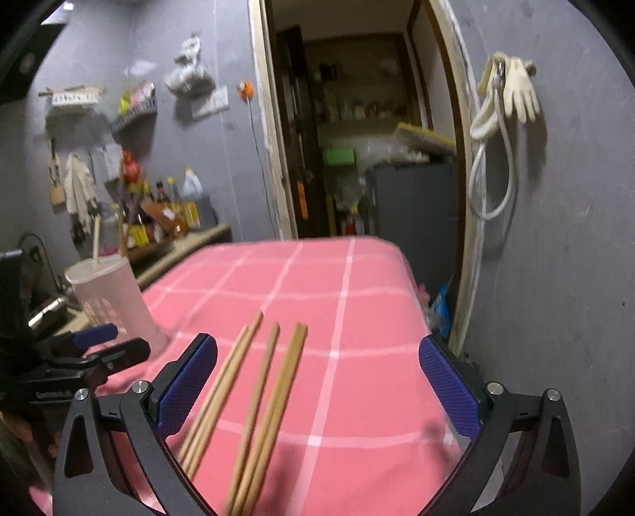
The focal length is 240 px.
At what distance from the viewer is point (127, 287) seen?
22.9 centimetres

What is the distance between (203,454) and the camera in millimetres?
138

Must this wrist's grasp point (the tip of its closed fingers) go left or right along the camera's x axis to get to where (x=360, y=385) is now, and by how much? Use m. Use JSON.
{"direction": "right", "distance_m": 0.039}

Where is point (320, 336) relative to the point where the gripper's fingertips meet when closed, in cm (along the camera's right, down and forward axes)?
(0.6, 4.4, 13.9)

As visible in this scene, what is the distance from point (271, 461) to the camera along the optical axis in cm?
13.5

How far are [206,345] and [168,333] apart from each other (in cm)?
27.2

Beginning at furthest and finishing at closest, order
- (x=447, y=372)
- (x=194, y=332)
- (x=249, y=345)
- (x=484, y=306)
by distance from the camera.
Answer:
(x=484, y=306)
(x=194, y=332)
(x=249, y=345)
(x=447, y=372)

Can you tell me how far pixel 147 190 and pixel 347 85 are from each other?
1763 millimetres

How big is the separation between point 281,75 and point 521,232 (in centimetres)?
108.3

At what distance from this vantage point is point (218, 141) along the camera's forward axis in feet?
2.625

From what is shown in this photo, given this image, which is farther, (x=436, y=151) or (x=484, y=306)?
(x=436, y=151)

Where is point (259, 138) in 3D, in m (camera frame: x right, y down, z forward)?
(-0.200, -0.457, 0.782)

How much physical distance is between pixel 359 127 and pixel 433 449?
2158 millimetres

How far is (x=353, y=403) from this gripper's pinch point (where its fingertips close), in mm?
99

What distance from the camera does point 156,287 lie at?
0.411m

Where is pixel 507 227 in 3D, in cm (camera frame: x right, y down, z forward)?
(69.6, -13.7, 67.7)

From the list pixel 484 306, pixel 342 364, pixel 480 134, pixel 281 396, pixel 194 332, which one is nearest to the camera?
pixel 281 396

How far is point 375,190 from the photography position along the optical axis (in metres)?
1.153

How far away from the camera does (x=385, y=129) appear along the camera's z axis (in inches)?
70.16

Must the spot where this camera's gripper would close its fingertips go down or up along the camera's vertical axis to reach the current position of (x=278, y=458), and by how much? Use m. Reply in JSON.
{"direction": "down", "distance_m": 0.106}

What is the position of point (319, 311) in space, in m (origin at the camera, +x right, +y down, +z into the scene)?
(0.006, 0.059, 0.310)

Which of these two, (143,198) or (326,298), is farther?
(143,198)

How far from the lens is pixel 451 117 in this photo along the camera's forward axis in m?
1.062

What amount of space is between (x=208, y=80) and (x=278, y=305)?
0.903 meters

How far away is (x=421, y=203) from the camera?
110.5cm

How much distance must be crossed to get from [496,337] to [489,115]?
811 millimetres

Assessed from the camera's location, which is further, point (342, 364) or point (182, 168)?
point (182, 168)
